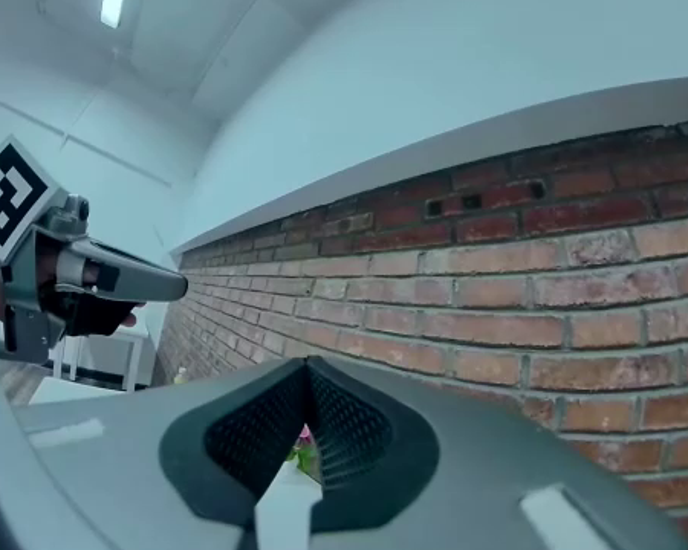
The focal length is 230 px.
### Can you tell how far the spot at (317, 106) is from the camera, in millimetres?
635 millimetres

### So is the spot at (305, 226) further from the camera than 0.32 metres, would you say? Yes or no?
yes

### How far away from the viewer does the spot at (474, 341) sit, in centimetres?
36.0 centimetres

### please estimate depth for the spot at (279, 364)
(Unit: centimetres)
10.1 centimetres

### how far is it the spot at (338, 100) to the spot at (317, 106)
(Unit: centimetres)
11.3 centimetres

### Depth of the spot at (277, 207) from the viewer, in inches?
26.6 inches

